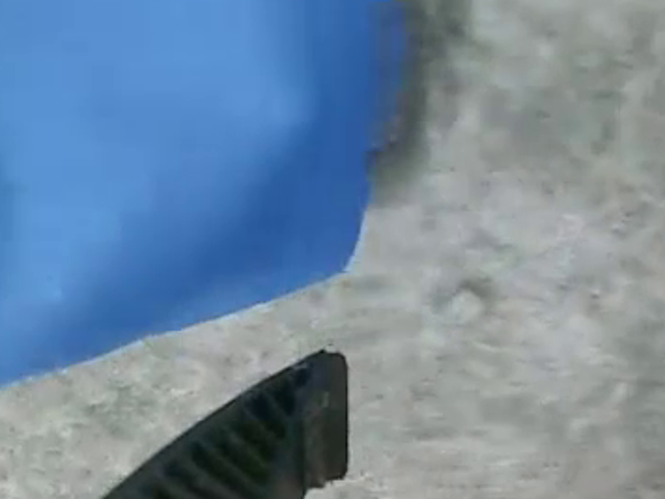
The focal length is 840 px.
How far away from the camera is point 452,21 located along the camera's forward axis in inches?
5.77

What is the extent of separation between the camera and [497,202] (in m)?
0.160

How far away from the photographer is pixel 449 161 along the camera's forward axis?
6.19 inches

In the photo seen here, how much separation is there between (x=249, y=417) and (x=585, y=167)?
0.082 meters

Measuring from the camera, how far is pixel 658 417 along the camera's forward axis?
0.176 m

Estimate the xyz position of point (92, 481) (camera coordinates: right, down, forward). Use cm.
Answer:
(-5.3, 5.2, 19.5)

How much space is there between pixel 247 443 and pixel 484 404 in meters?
0.084

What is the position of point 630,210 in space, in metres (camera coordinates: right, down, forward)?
(0.057, -0.008, 0.158)

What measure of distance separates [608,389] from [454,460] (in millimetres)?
37

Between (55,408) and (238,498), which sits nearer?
(238,498)

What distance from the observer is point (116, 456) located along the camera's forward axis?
0.192m

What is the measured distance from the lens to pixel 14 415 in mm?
190

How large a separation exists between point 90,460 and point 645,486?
0.405 ft

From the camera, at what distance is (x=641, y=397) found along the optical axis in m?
0.175

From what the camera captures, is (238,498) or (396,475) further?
(396,475)

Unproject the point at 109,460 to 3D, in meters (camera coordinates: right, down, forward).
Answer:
(-0.049, 0.047, 0.193)

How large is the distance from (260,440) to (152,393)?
81 mm

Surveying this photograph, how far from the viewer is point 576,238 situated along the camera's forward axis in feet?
0.529

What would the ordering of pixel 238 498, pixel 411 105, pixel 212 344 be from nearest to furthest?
pixel 238 498
pixel 411 105
pixel 212 344

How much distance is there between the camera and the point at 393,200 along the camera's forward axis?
16.2 centimetres

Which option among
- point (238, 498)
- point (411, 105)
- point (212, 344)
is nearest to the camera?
point (238, 498)

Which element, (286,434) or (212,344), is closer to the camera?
(286,434)

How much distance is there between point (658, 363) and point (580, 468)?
3.1 cm
